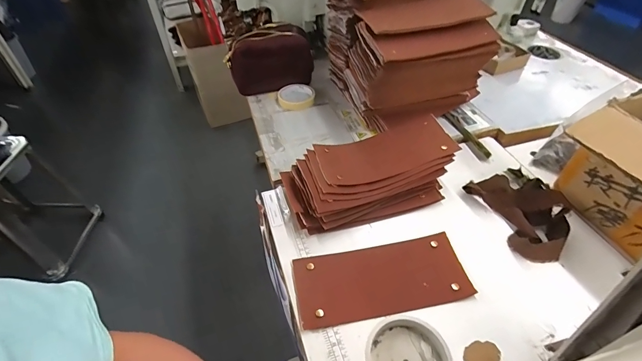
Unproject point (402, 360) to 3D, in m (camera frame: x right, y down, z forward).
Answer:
(0.108, 0.240, 0.447)

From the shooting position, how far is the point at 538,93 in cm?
85.1

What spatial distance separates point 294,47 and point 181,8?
5.646 feet

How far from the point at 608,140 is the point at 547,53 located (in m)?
0.678

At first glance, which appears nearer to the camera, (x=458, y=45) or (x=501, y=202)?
(x=501, y=202)

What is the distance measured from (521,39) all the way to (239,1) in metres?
0.845

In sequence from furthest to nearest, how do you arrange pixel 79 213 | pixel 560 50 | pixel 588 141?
pixel 79 213
pixel 560 50
pixel 588 141

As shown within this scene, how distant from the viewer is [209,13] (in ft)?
6.177

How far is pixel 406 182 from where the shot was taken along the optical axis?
0.585 m

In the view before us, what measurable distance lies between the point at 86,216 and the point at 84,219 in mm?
20

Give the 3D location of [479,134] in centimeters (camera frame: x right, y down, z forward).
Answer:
(34.2, -9.8, 72.2)

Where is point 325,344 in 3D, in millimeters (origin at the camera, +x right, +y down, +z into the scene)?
(6, 216, 444)

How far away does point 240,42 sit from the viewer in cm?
76.1

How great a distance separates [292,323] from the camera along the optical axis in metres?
0.477

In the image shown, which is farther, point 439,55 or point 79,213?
point 79,213

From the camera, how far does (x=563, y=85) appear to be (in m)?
0.861

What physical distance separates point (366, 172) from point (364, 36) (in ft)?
0.839

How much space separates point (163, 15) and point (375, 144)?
212.6cm

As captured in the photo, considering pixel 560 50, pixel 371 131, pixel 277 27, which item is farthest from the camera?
pixel 560 50

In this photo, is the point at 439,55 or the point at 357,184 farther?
the point at 439,55

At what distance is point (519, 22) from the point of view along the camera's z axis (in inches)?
40.53

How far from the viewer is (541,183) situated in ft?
1.893

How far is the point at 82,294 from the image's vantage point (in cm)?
34.8
